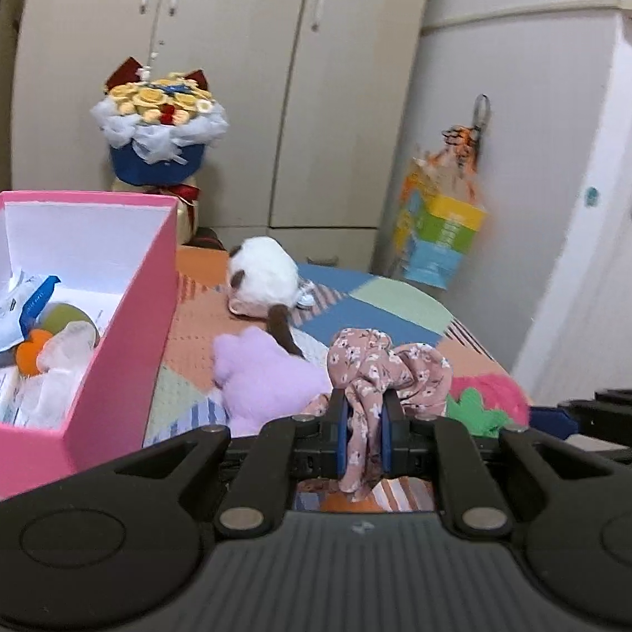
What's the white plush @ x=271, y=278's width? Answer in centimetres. 6.9 centimetres
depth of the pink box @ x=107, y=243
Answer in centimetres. 34.1 centimetres
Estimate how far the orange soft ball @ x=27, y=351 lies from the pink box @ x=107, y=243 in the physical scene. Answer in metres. 0.153 metres
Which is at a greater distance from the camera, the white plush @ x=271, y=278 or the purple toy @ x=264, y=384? The white plush
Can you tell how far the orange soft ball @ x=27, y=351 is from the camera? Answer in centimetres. 21.7 centimetres
